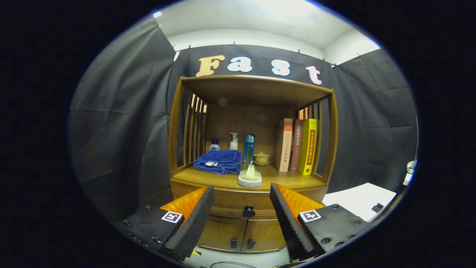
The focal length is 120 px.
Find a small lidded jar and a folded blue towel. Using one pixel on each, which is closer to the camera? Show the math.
Small lidded jar: pixel (261, 158), depth ≈ 62.6 cm
Folded blue towel: pixel (218, 161), depth ≈ 48.4 cm
Comparison: 48.4 < 62.6
Answer: folded blue towel
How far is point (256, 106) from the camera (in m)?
0.714
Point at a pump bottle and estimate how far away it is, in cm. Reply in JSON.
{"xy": [233, 141], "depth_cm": 68.4}
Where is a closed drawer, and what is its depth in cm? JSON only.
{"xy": [238, 203], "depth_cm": 33.8}
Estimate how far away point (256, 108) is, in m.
0.723
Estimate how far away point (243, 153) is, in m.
0.715
